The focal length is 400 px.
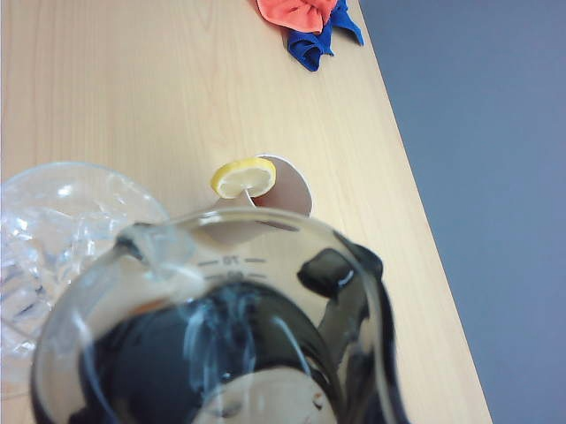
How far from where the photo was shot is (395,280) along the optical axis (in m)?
0.564

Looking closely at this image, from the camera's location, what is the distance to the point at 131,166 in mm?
381

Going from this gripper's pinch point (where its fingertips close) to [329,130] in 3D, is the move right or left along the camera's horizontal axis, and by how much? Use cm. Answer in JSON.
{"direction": "right", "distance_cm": 7.1}

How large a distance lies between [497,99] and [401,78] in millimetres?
189

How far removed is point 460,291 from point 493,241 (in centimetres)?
9.3

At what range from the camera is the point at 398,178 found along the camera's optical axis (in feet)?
2.216

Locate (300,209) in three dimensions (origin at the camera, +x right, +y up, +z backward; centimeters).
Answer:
(1.1, 0.1, -37.9)

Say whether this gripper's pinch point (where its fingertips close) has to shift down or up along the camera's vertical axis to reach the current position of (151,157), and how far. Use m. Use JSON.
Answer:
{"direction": "up", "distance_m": 0.090}

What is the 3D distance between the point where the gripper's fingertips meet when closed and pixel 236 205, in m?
0.254

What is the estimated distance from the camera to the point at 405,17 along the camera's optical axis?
2.485 feet

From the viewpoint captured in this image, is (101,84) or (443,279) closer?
(101,84)

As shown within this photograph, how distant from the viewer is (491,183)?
61.4cm

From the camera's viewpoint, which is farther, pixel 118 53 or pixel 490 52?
pixel 490 52

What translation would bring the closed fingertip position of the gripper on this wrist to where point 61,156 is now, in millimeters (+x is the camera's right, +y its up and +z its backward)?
(-184, 83, -248)

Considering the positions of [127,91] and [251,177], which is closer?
[251,177]

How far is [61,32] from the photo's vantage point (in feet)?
1.277

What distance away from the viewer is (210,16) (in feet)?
1.759

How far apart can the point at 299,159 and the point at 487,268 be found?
1.091 feet

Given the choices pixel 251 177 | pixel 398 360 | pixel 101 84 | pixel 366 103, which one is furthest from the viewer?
pixel 366 103

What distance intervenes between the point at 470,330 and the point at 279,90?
1.514ft

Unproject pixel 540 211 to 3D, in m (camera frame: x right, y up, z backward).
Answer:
(0.351, -0.001, -0.561)

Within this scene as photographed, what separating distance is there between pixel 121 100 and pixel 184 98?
73mm

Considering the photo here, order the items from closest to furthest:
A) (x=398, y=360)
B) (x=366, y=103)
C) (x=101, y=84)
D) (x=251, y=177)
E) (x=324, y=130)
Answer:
(x=251, y=177)
(x=101, y=84)
(x=398, y=360)
(x=324, y=130)
(x=366, y=103)

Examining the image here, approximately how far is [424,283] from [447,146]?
0.771 ft

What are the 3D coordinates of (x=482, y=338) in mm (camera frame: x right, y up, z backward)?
(291, -192, -605)

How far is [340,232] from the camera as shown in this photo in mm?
521

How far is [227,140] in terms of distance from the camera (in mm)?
470
